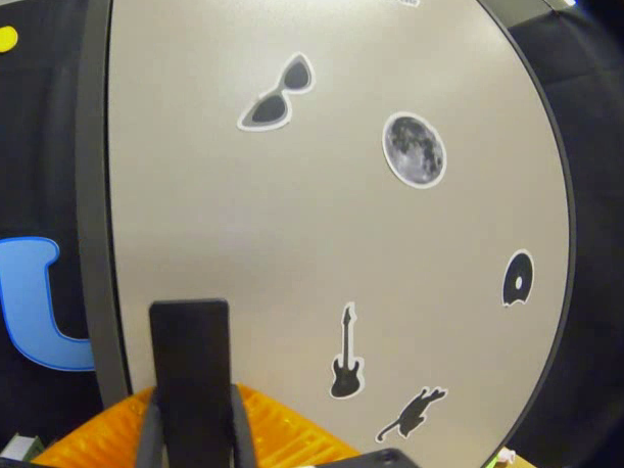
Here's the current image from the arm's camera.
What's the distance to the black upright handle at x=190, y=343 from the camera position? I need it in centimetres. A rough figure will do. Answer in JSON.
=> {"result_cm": 12}
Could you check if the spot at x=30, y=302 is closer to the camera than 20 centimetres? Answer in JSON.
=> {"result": false}
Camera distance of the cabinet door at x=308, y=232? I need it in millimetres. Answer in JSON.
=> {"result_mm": 161}
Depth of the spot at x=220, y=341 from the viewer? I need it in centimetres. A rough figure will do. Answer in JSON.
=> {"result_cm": 12}
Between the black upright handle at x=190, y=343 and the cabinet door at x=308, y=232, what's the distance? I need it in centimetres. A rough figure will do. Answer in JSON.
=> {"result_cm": 8}
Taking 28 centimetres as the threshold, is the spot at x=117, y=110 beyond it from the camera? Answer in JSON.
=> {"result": false}
